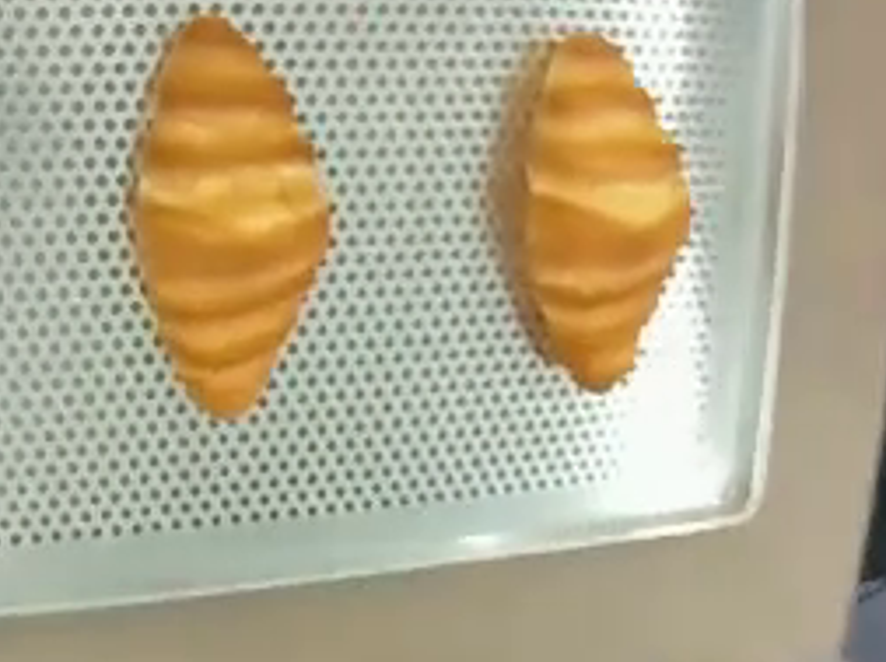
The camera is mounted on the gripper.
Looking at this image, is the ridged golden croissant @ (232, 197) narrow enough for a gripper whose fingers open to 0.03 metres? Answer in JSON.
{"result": false}

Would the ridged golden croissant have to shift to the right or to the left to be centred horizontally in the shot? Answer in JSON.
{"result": "right"}

